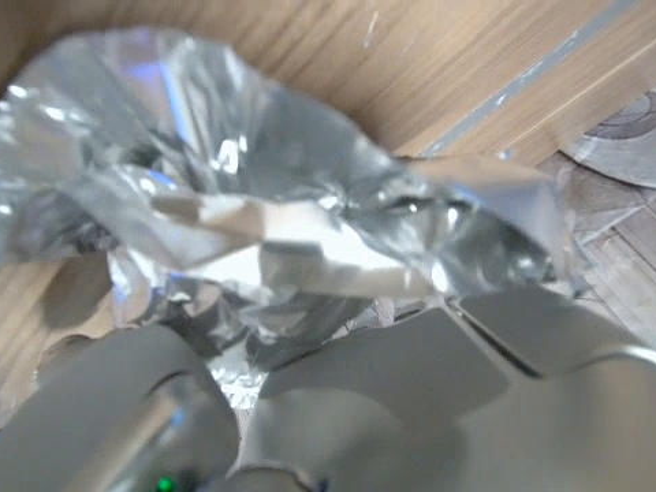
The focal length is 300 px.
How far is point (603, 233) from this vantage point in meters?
0.340

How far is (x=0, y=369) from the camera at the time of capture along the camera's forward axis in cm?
12.8

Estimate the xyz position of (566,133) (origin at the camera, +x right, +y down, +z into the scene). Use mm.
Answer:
(241, -105, 320)

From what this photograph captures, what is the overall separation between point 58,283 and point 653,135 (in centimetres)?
51.3

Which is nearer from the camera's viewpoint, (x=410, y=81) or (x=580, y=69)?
(x=410, y=81)

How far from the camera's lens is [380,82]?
10.4cm

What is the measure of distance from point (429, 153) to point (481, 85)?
0.042m

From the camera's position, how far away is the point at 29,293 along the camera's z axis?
97 millimetres

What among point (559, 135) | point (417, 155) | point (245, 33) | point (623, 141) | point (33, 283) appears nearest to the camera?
point (245, 33)

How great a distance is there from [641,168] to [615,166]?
0.021 metres

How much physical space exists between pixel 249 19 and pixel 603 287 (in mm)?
415

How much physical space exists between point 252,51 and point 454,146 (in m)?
0.157

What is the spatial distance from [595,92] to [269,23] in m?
0.295

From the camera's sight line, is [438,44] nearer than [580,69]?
Yes

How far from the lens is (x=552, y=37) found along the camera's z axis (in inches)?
5.59

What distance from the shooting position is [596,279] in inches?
13.18

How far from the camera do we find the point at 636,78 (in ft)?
0.905

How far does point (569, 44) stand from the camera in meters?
0.156

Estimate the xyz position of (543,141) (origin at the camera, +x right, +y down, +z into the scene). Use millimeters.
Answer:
(206, -92, 301)

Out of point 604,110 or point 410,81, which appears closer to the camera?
point 410,81

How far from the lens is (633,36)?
0.191 m

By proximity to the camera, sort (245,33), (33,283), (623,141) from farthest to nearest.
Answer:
(623,141) > (33,283) > (245,33)

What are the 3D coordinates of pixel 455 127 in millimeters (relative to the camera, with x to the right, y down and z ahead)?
(69, -59, 169)
